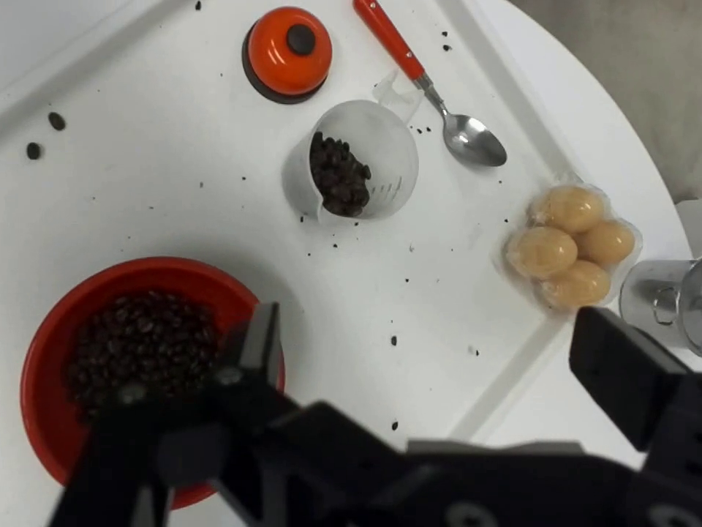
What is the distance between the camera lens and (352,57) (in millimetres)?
450

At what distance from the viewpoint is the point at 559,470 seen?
95 millimetres

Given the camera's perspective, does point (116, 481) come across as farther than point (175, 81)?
No

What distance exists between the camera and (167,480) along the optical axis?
0.348ft

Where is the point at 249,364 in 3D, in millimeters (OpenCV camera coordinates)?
(-23, 23, 121)

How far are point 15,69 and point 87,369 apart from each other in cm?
21.0

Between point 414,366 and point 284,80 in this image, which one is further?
point 414,366

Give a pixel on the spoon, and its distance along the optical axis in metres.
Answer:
[409, 63], 0.465 metres

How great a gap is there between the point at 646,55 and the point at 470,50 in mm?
1484

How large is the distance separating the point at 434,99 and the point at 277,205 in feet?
0.58

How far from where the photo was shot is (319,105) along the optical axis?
1.431 feet

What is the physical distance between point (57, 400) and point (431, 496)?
347 millimetres

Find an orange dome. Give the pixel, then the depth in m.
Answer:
(282, 67), 0.392 m

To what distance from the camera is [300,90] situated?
404 millimetres

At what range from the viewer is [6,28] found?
1.146 ft

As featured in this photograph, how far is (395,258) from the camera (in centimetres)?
46.2

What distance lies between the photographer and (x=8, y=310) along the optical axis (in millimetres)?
347

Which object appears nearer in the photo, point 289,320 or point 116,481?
point 116,481

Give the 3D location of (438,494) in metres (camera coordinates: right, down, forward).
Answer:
(0.012, 0.033, 0.077)
